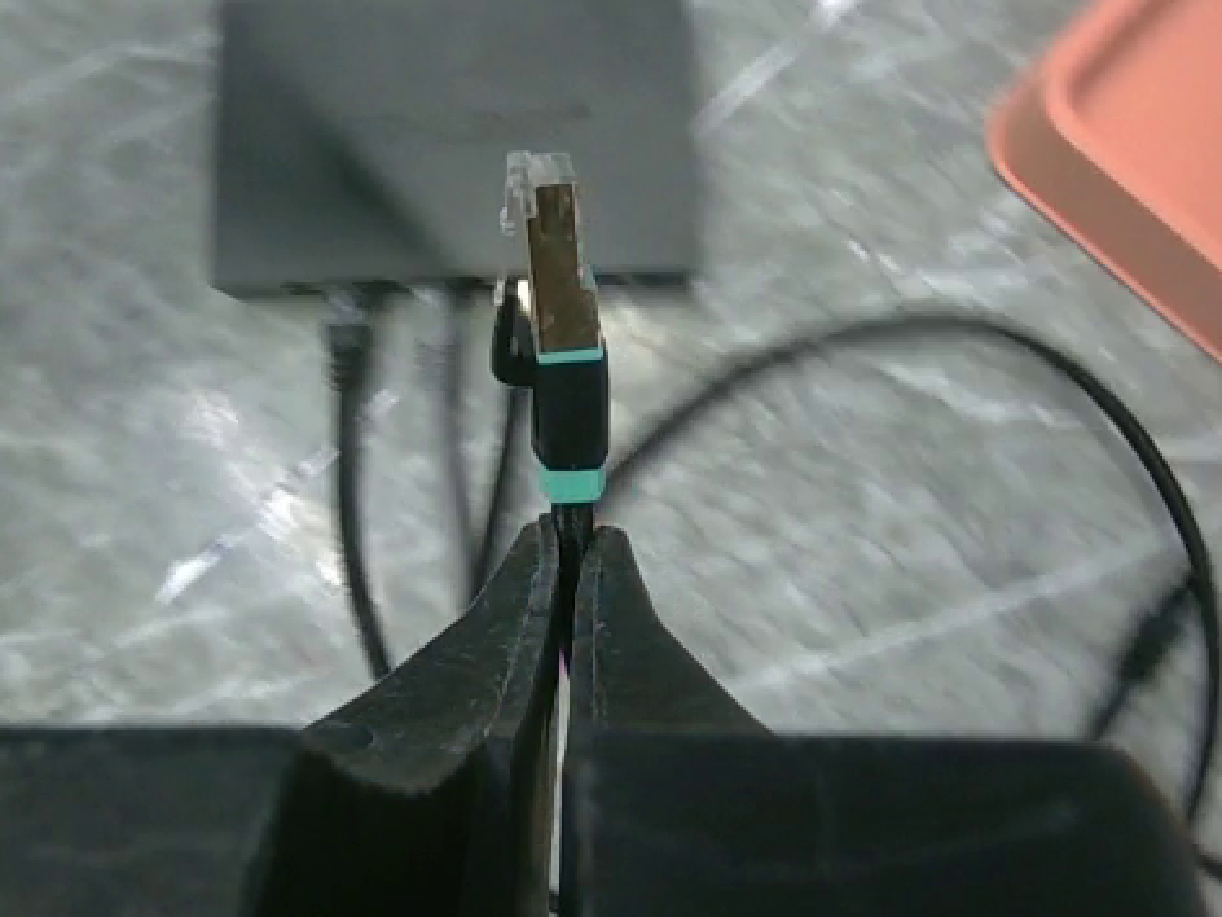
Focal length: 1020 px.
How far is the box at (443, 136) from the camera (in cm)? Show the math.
Actual span ≈ 15.8 cm
Endpoints: (214, 144), (693, 129)
Apparent span = √((693 − 214)² + (144 − 129)²) = 479 px
Distance from the camera = focal length × actual span / apparent span = 1020 × 15.8 / 479 = 33.6 cm
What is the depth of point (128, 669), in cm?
34.5
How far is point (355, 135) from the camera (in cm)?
33.2
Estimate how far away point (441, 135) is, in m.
0.330
